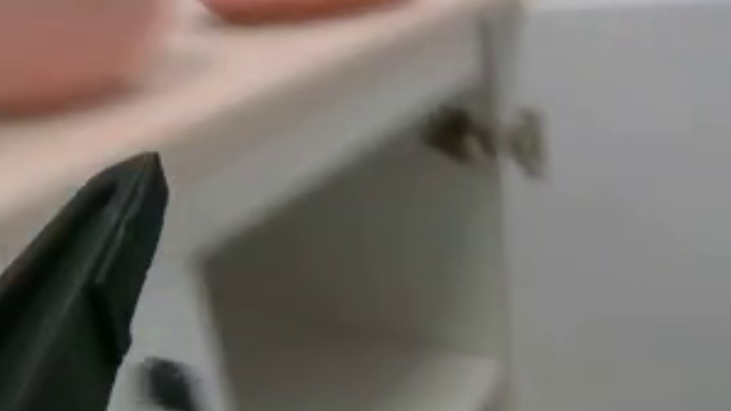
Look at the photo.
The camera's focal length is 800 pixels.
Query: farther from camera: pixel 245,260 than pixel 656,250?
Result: yep
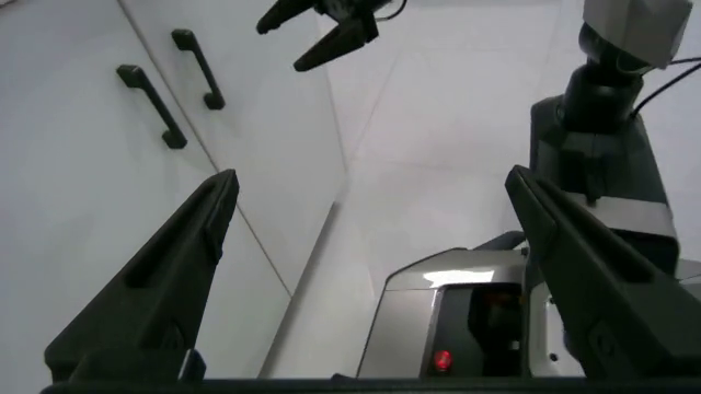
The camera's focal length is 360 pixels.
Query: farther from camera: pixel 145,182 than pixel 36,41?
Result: yep
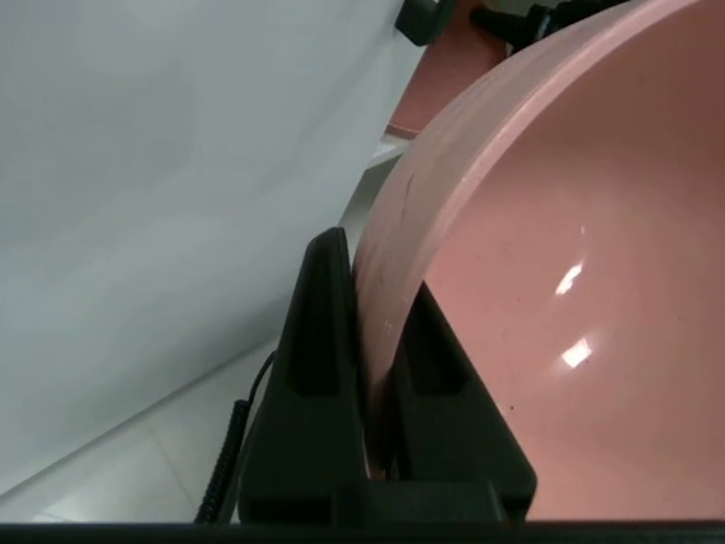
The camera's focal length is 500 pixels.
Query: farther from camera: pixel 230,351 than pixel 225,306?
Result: yep
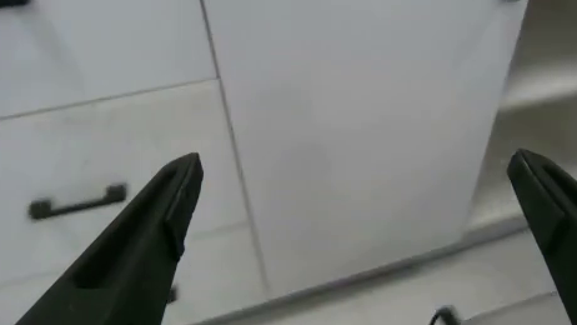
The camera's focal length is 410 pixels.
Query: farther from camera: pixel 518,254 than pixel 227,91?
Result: yep
